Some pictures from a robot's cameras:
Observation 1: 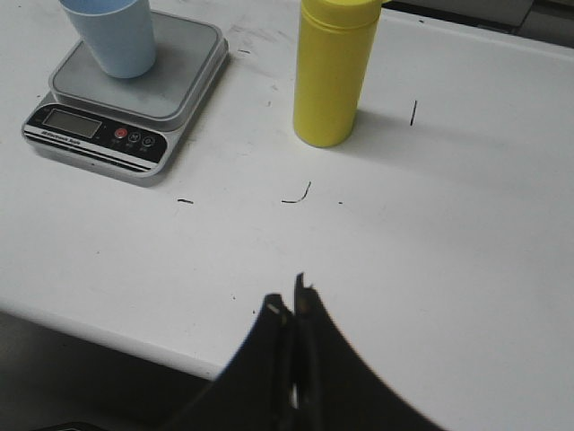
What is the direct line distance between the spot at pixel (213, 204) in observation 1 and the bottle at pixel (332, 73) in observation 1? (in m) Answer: Around 0.161m, point to point.
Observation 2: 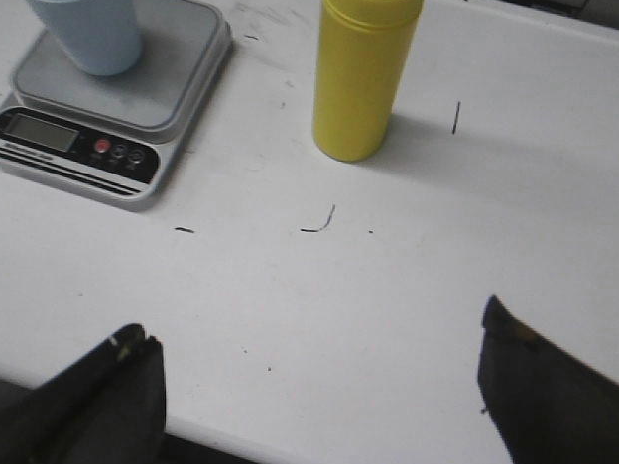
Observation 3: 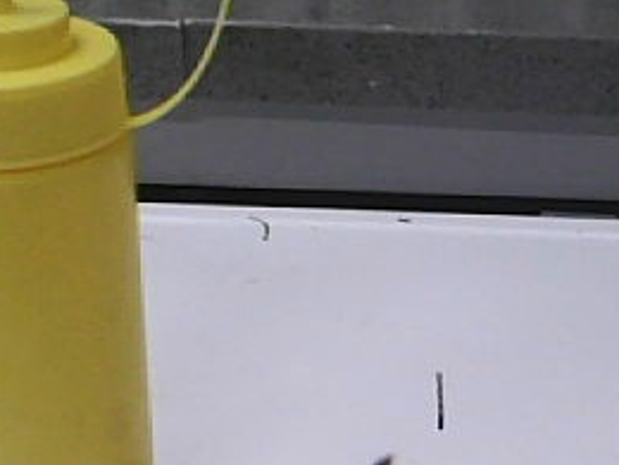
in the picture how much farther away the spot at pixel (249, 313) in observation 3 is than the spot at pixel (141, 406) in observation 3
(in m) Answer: 0.169m.
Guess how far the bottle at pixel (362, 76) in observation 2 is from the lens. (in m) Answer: Maybe 0.325m.
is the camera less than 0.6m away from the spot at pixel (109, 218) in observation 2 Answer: yes
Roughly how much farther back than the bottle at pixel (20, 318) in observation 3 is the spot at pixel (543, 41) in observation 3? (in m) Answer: The gap is 0.251m.
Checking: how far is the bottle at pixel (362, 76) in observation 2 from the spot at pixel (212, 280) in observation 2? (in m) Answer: Straight line: 0.184m.
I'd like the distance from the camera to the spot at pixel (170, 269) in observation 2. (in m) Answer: Roughly 0.373m.
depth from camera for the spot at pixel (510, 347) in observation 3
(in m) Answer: I'd say 0.483m.
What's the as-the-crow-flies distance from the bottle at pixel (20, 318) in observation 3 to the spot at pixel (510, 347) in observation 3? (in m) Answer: Somewhere around 0.247m.
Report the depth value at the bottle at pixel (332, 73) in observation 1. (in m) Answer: Depth: 0.370m.
